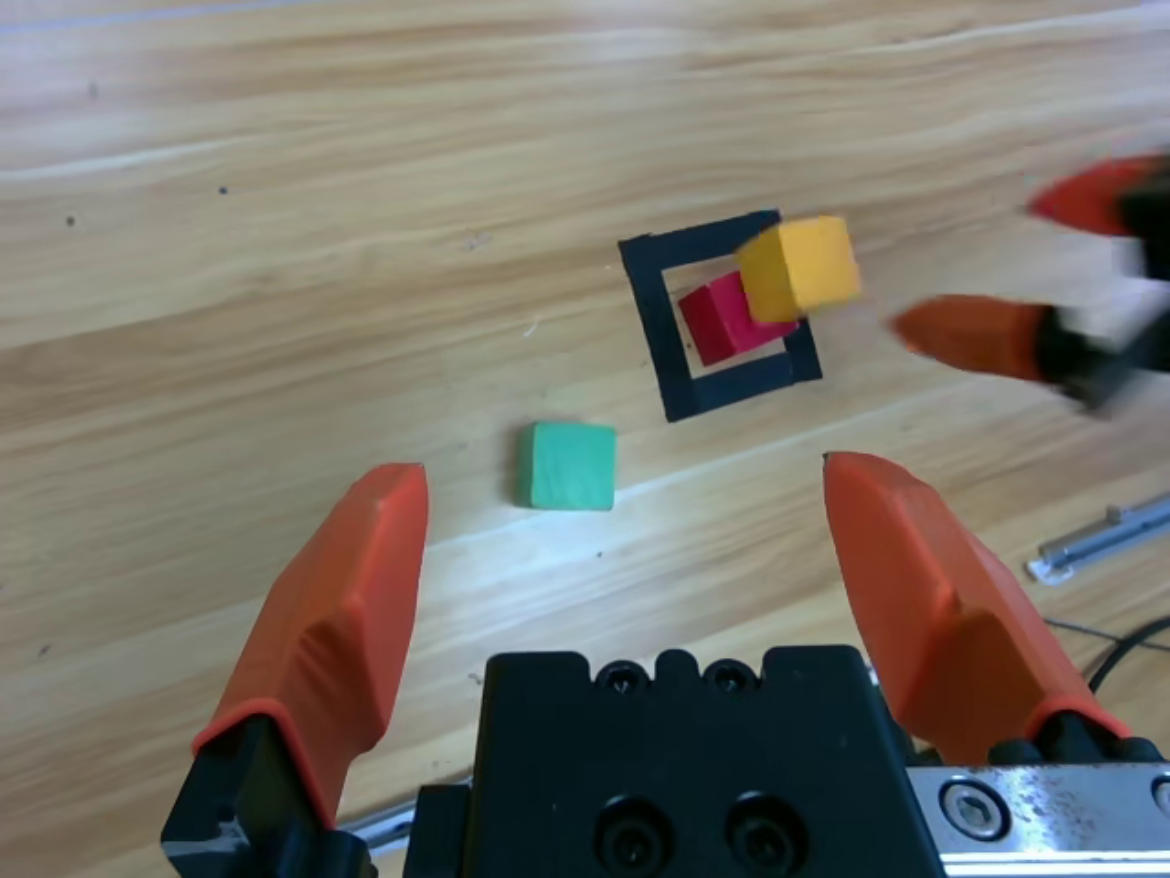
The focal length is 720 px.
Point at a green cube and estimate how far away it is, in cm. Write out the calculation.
Pixel: (567, 465)
Edge pixels: (566, 423), (566, 509)
Size in the image = 509 - 423 = 86 px
True size ~ 4.0 cm
Depth = focal length * true size / size in the image = 720 * 4.0 / 86 = 33.5 cm
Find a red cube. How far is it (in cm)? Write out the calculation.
Pixel: (721, 324)
Edge pixels: (722, 276), (751, 347)
Size in the image = sqrt((751 - 722)**2 + (347 - 276)**2) = 77 px
True size ~ 3.9 cm
Depth = focal length * true size / size in the image = 720 * 3.9 / 77 = 36.5 cm
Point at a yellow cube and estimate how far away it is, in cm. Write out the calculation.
Pixel: (797, 266)
Edge pixels: (742, 283), (850, 254)
Size in the image = sqrt((850 - 742)**2 + (283 - 254)**2) = 112 px
True size ~ 5.2 cm
Depth = focal length * true size / size in the image = 720 * 5.2 / 112 = 33.4 cm
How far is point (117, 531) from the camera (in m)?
0.325
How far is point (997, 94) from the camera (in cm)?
46.5
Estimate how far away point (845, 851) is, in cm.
6.0
